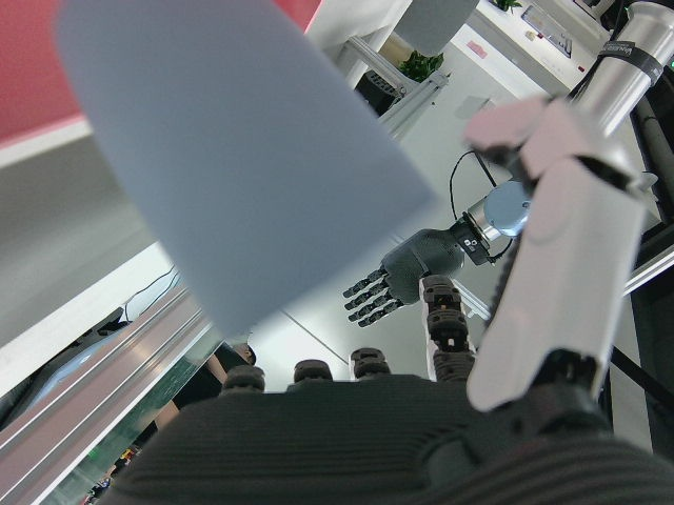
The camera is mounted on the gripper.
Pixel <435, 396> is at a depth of 109 mm.
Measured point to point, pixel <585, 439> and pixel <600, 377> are 24 mm apart.
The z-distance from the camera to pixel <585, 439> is 80 mm.
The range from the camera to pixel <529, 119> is 170 mm.
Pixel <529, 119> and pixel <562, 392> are 110 mm apart.
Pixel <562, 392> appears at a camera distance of 92 mm.
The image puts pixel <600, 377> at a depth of 100 mm.
